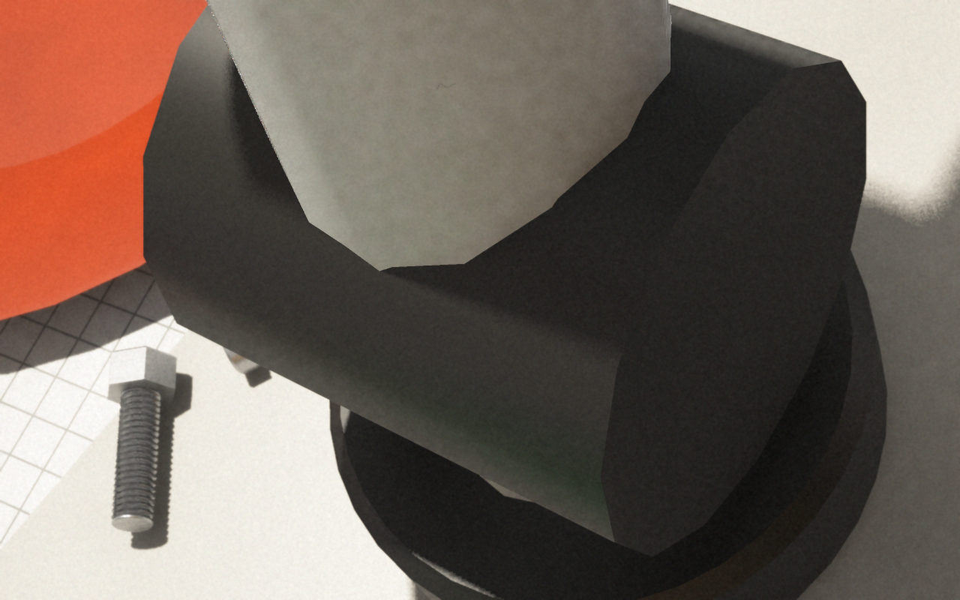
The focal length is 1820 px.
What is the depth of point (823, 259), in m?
0.330
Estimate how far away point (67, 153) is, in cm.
48.5
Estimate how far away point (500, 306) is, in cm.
27.9
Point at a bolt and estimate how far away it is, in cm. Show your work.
Pixel: (138, 428)
Edges: (130, 531), (144, 346)
Apparent size = √((144 - 130)² + (531 - 346)²) = 186 px
Actual size ≈ 4.4 cm
Depth = focal length · actual size / apparent size = 1820 · 4.4 / 186 = 43.1 cm
